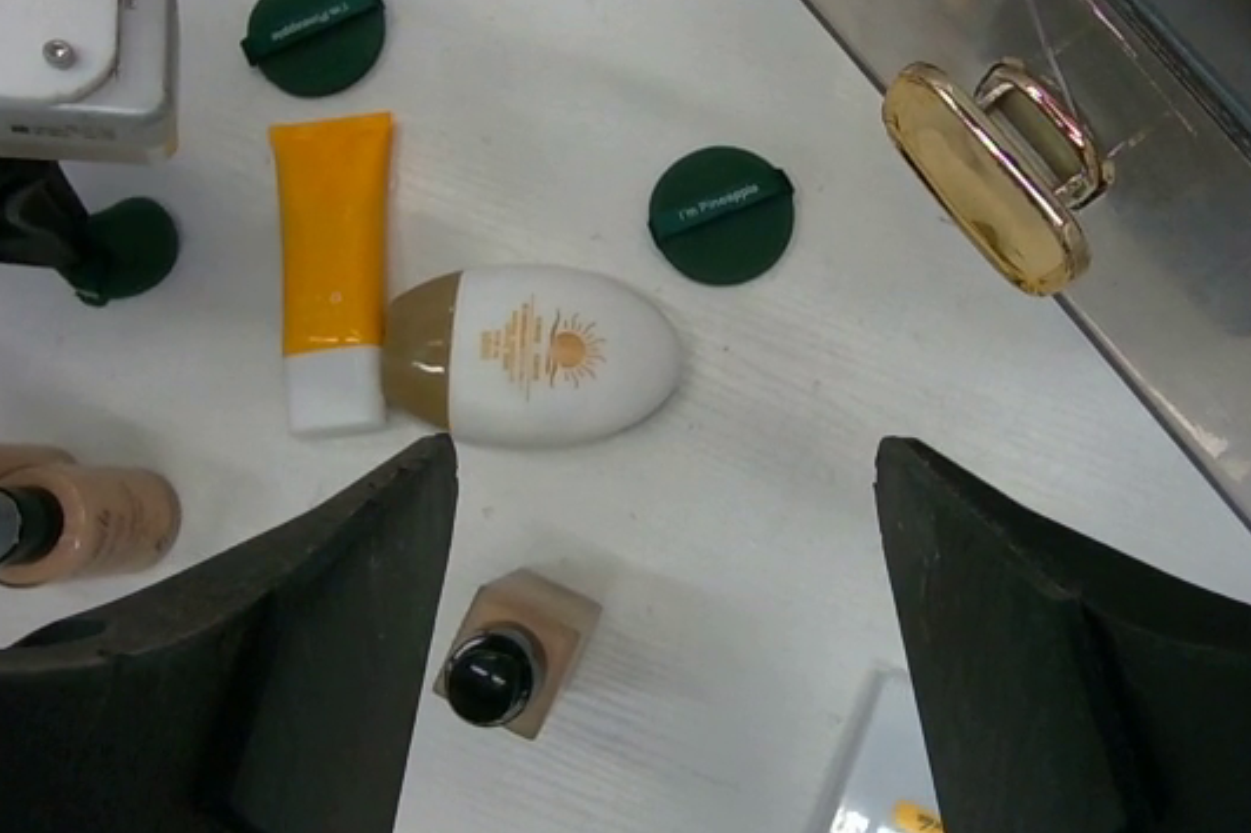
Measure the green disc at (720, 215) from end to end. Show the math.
Real span ≈ 5.1 cm
Edges: (650, 215), (793, 215)
Span in pixels = 793 − 650 = 143 px
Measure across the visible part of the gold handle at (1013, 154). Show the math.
Real span ≈ 2.1 cm
Edges: (946, 211), (1067, 109)
Span in pixels = √((1067 − 946)² + (211 − 109)²) = 158 px
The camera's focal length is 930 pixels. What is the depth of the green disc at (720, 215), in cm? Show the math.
Depth = focal length × real span / span in pixels = 930 × 5.1 / 143 = 33.2 cm
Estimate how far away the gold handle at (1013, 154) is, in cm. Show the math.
Depth = focal length × real span / span in pixels = 930 × 2.1 / 158 = 12.4 cm
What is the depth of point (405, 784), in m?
0.30
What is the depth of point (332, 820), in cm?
9.6
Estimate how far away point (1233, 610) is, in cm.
7.7
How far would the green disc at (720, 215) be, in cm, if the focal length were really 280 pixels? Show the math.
Depth = focal length × real span / span in pixels = 280 × 5.1 / 143 = 10.0 cm
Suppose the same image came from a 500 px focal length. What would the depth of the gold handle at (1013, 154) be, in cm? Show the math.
Depth = focal length × real span / span in pixels = 500 × 2.1 / 158 = 6.6 cm
